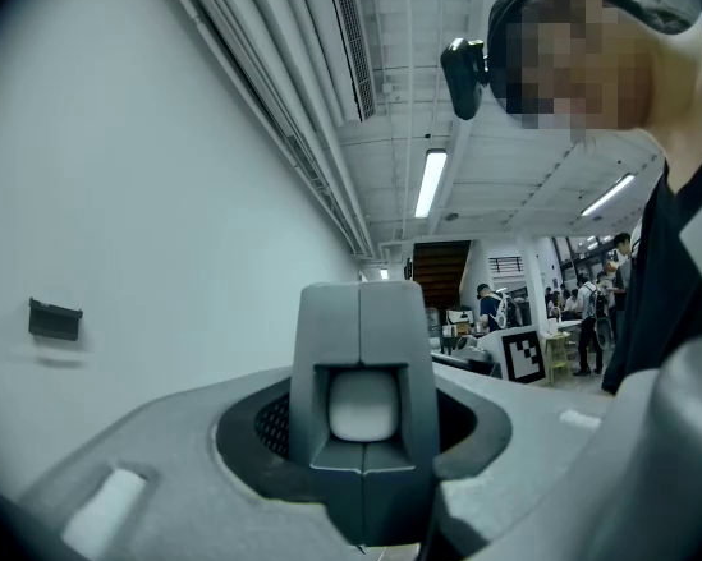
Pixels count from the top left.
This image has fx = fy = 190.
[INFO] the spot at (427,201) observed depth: 2.13 m.
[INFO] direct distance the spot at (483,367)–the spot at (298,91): 1.70 m.
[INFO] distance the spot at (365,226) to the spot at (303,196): 1.11 m.
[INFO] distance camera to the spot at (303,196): 2.01 m.
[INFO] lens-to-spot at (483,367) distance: 0.17 m.
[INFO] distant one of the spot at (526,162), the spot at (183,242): The spot at (526,162).
